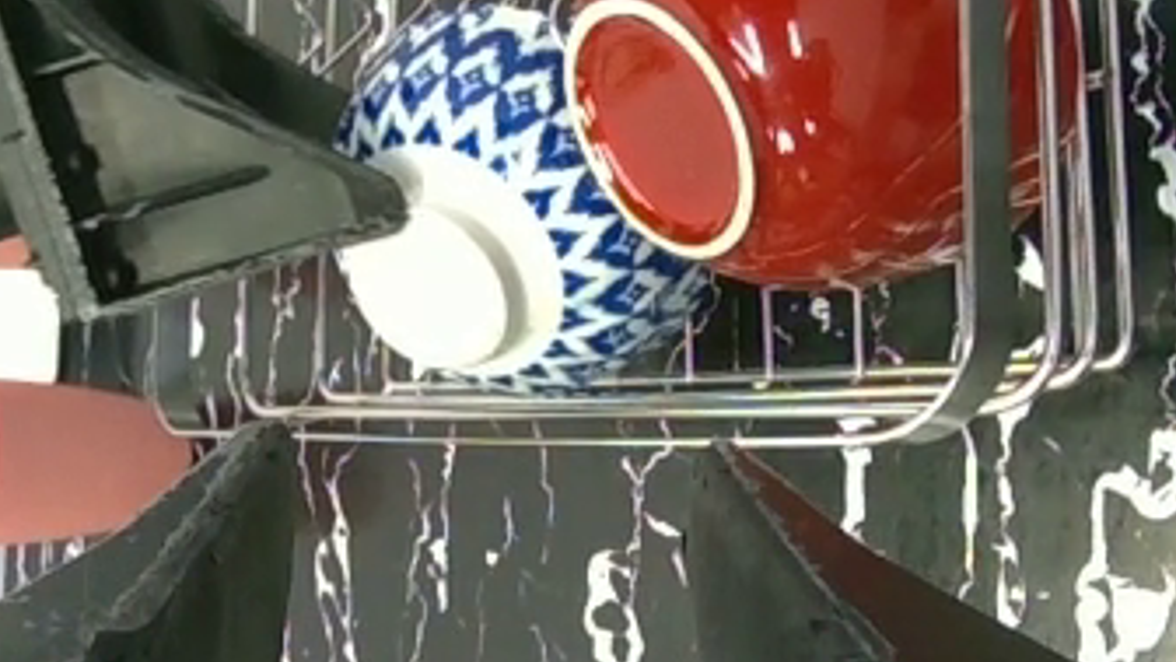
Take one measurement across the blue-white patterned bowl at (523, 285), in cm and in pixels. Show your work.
True size ≈ 10.4 cm
Opposite edges: (386, 52), (587, 380)
Size in the image = √((587 − 386)² + (380 − 52)²) = 385 px
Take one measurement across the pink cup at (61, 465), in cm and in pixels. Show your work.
True size ≈ 6.9 cm
Opposite edges: (61, 387), (61, 537)
Size in the image = 537 − 387 = 150 px
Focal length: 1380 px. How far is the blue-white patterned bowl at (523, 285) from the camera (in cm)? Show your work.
Distance = focal length × true size / size in the image = 1380 × 10.4 / 385 = 37.3 cm
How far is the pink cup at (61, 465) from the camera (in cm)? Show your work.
Distance = focal length × true size / size in the image = 1380 × 6.9 / 150 = 63.5 cm
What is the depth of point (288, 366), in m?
0.609
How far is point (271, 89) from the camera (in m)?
0.426
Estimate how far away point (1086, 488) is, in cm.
32.6
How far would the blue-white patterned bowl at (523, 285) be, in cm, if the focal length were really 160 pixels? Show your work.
Distance = focal length × true size / size in the image = 160 × 10.4 / 385 = 4.3 cm
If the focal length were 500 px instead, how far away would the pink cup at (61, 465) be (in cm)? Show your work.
Distance = focal length × true size / size in the image = 500 × 6.9 / 150 = 23.0 cm
